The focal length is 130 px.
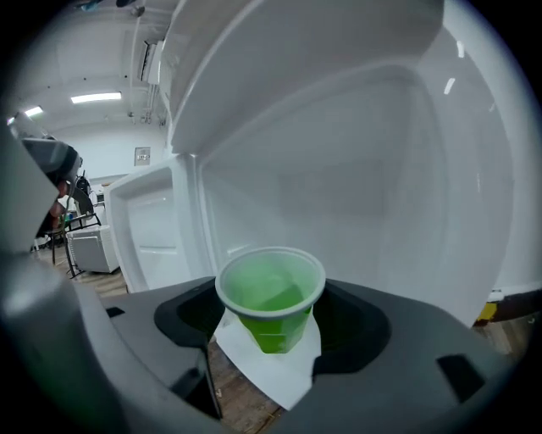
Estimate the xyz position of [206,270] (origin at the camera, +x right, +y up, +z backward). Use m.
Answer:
(-0.109, -0.095, -0.194)

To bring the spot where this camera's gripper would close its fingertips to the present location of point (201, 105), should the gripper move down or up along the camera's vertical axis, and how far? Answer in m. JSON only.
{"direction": "up", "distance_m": 0.147}

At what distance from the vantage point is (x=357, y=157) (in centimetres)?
15.7

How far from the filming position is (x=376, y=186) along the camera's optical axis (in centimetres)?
15.2

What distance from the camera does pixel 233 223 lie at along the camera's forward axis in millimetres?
206

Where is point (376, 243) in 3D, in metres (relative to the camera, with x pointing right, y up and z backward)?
(0.163, -0.045, -0.162)

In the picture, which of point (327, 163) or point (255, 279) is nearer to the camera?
point (255, 279)

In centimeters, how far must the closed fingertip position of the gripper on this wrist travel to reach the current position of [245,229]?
12.3

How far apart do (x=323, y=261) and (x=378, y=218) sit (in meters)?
0.125

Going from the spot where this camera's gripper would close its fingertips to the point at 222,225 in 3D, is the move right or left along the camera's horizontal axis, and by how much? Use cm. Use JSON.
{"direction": "left", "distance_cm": 6.9}

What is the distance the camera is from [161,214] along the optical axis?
219 mm

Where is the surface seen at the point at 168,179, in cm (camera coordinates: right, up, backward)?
(-18.7, 6.5, -19.4)

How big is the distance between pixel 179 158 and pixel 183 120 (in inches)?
3.61

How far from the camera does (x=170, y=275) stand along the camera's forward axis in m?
0.235

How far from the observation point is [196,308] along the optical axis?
0.057 m

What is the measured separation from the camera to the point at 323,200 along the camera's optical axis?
0.212 metres

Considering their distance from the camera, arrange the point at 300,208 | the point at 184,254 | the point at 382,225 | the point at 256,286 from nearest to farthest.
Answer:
the point at 256,286 < the point at 382,225 < the point at 184,254 < the point at 300,208

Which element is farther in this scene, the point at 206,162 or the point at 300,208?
the point at 300,208

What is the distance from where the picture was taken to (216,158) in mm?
147

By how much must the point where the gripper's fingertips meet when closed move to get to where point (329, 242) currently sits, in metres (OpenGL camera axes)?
(0.114, 0.002, -0.109)

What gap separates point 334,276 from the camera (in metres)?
0.216

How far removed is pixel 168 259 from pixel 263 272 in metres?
0.261

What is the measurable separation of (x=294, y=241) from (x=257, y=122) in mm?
229

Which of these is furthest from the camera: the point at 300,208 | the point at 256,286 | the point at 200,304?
the point at 300,208

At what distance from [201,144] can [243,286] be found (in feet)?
0.574

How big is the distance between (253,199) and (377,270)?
0.244 metres
